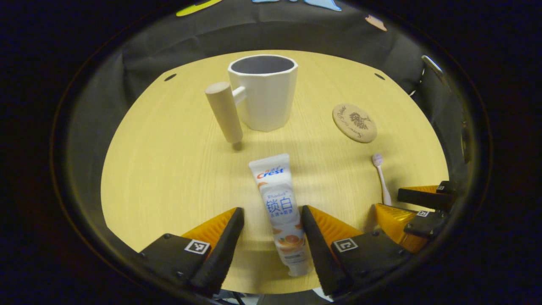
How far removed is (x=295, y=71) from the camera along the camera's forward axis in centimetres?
12.7

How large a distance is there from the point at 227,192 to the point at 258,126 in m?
0.114

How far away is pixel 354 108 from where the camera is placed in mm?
226

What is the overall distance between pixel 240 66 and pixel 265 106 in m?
0.077

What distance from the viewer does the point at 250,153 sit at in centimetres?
18.7

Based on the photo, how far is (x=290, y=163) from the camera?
0.179 m

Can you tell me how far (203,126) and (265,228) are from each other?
207 millimetres

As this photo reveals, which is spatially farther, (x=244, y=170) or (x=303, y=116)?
(x=303, y=116)

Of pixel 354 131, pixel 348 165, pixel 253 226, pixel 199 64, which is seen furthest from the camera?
pixel 199 64

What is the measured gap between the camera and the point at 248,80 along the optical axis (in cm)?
12.0

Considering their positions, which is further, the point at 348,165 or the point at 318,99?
the point at 318,99

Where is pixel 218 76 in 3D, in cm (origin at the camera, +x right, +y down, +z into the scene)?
(-14.4, -24.2, 29.2)

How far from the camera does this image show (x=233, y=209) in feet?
0.452

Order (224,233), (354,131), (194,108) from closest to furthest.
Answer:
(224,233) → (354,131) → (194,108)

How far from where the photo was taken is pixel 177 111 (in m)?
0.235

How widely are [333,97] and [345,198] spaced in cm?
23.0

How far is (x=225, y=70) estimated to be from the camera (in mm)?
310

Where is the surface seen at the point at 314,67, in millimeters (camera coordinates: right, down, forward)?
(134, -299, 311)

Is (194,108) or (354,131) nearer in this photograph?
(354,131)

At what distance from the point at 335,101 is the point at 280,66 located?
0.486 feet

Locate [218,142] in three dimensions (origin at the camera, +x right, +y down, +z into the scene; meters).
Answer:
(-0.081, -0.020, 0.196)

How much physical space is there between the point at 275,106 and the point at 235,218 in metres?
0.153

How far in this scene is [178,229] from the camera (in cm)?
13.2
